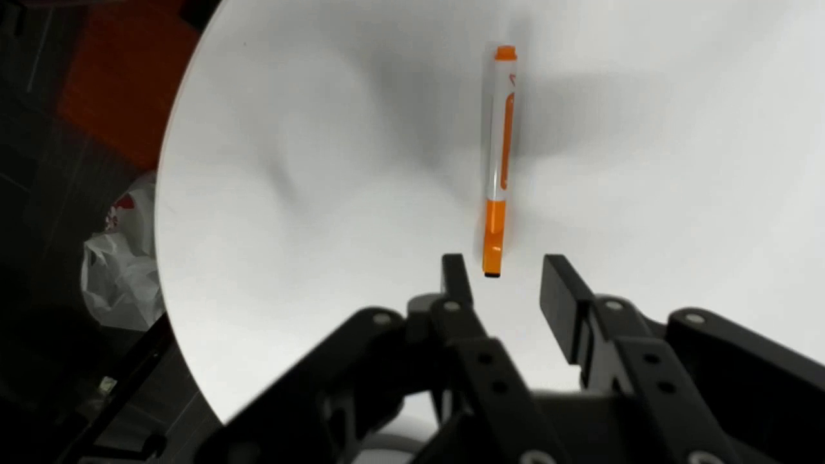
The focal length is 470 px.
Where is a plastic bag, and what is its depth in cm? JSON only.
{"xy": [118, 272], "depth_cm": 93.9}
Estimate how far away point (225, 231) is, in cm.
29.0
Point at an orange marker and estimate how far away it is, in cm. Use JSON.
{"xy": [505, 53], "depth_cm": 22.2}
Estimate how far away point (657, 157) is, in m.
0.244
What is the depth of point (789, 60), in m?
0.216
